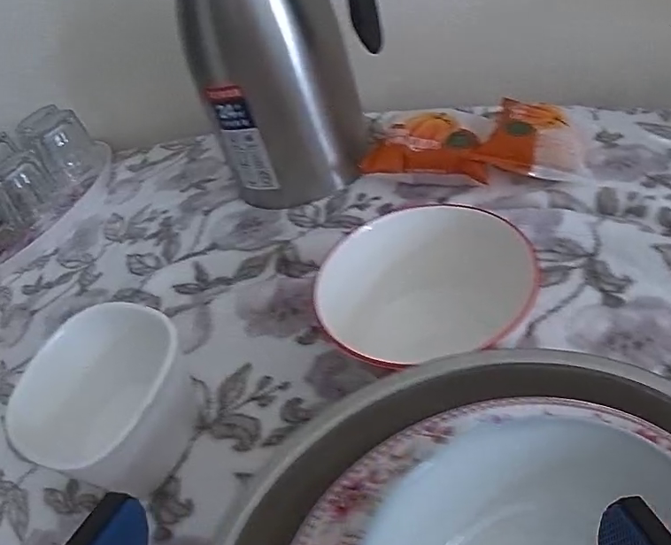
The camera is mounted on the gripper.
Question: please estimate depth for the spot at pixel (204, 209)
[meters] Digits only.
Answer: 0.494

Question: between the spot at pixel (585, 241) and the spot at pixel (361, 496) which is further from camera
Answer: spot at pixel (585, 241)

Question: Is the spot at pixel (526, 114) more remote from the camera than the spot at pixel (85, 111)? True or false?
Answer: False.

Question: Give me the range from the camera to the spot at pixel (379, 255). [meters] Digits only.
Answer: 0.317

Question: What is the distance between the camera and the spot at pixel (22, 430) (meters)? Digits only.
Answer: 0.268

